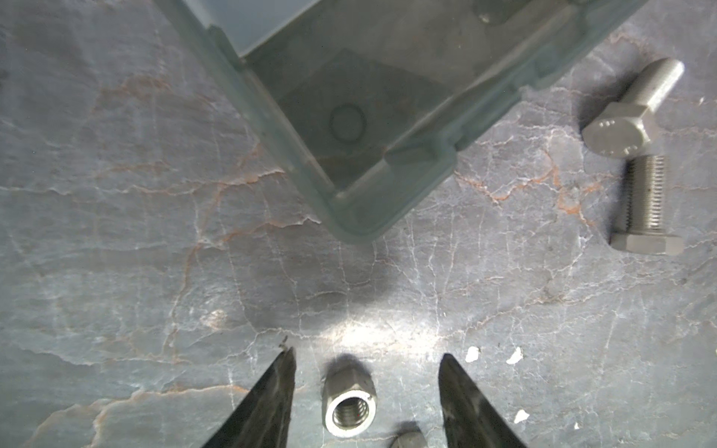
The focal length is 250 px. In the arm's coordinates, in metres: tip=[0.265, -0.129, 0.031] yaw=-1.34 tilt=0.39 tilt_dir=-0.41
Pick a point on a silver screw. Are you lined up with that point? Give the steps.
Silver screw: at (646, 238)
Spot straight below the gripper: (350, 325)
Error right in the image ≈ 0.152 m
Error up in the image ≈ 0.036 m
Image right, in the arm's axes = (cos(yaw), sin(yaw)) = (cos(-1.34), sin(-1.34)) = (0.229, -0.973)
Image up, in the arm's axes = (-sin(yaw), cos(yaw)) = (0.973, 0.229)
Move = error right × image right + error up × image up = 0.152 × (0.229, -0.973) + 0.036 × (0.973, 0.229) = (0.070, -0.140) m
Goal = tip + move = (0.265, -0.129) + (0.070, -0.140) = (0.335, -0.269) m
Distance to move = √(0.070² + (-0.140)²) = 0.157 m
Lined up (within 0.02 m)? 0.157 ≥ 0.02, so no
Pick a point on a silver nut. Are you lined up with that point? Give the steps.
Silver nut: at (349, 391)
Spot straight below the gripper: (350, 325)
Error right in the image ≈ -0.003 m
Error up in the image ≈ -0.022 m
Image right, in the arm's axes = (cos(yaw), sin(yaw)) = (cos(-1.34), sin(-1.34)) = (0.229, -0.973)
Image up, in the arm's axes = (-sin(yaw), cos(yaw)) = (0.973, 0.229)
Move = error right × image right + error up × image up = -0.003 × (0.229, -0.973) + (-0.022) × (0.973, 0.229) = (-0.022, -0.002) m
Goal = tip + move = (0.265, -0.129) + (-0.022, -0.002) = (0.243, -0.131) m
Distance to move = √((-0.022)² + (-0.002)²) = 0.022 m
Lined up (within 0.02 m)? 0.022 ≥ 0.02, so no
